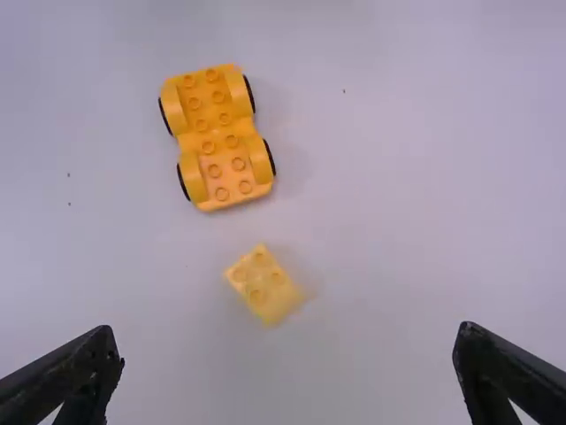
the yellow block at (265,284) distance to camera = 21.7 cm
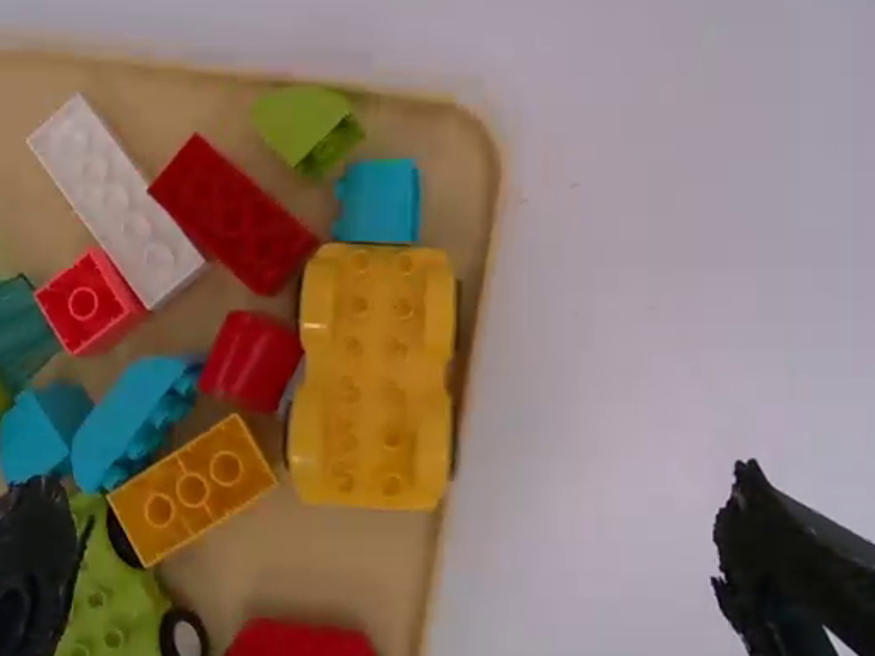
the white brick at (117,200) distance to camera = 28.9 cm
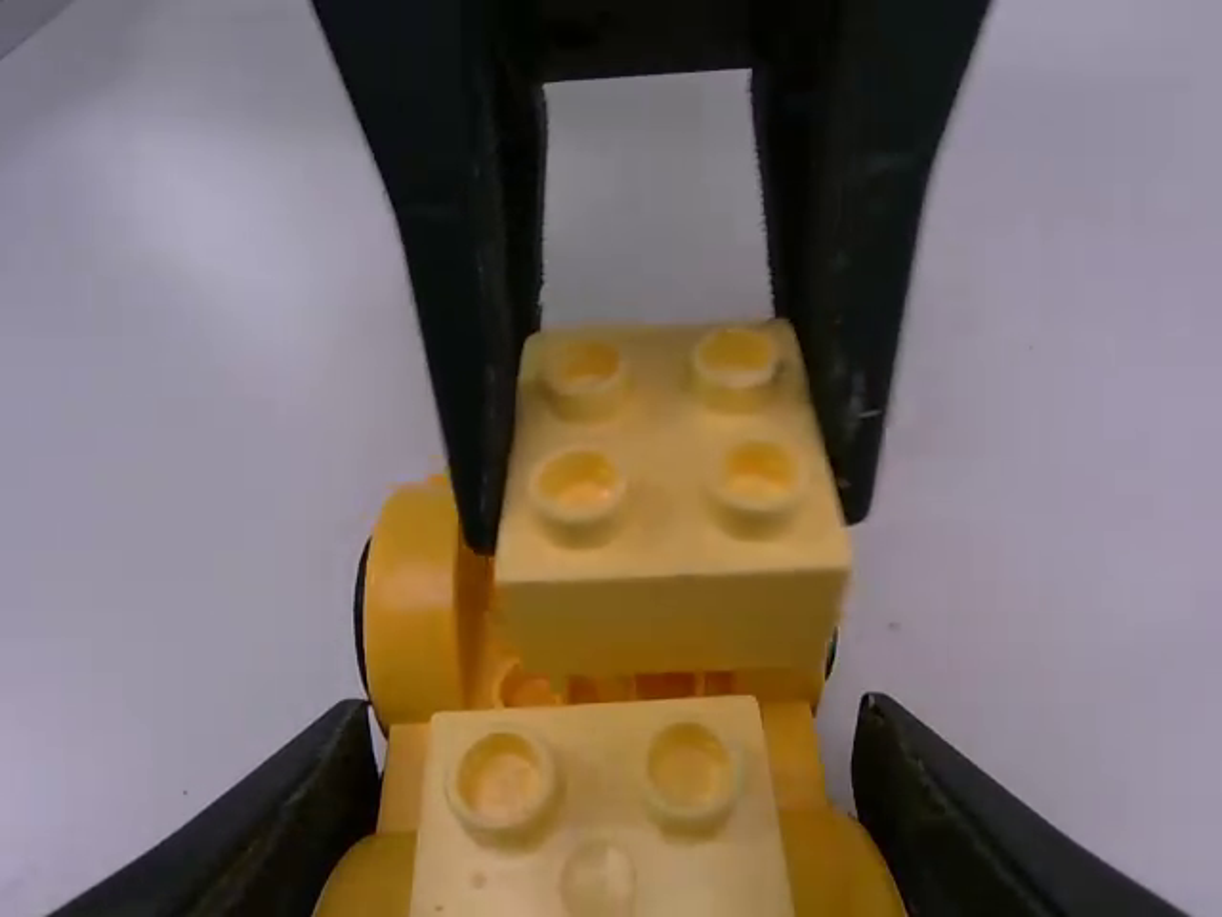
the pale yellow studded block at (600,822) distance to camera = 6.5 cm
